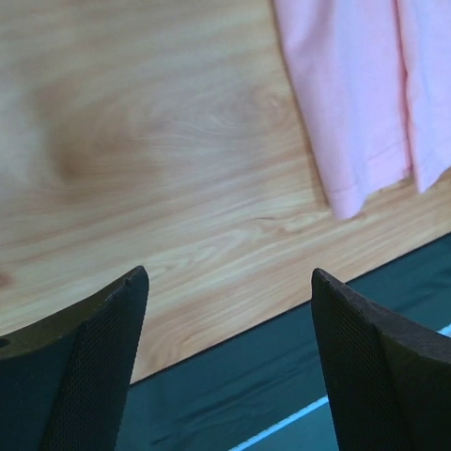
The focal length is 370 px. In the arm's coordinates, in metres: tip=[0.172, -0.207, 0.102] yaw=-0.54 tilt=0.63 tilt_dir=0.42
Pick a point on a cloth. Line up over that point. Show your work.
Cloth: at (400, 80)
Going straight down, the gripper lands at: (171, 211)
Error right in the picture ≈ 0.172 m
Error up in the picture ≈ 0.081 m
Picture right, in the arm's axes = (cos(yaw), sin(yaw)) = (cos(-0.54), sin(-0.54)) = (0.858, -0.514)
Picture up, in the arm's axes = (-sin(yaw), cos(yaw)) = (0.514, 0.858)
Move = error right · picture right + error up · picture up = 0.172 · (0.858, -0.514) + 0.081 · (0.514, 0.858) = (0.189, -0.019) m
Target = tip + move = (0.172, -0.207) + (0.189, -0.019) = (0.361, -0.226) m
Distance to move = √(0.189² + (-0.019)²) = 0.190 m
Lined up already (within 0.02 m)? 0.190 ≥ 0.02, so no
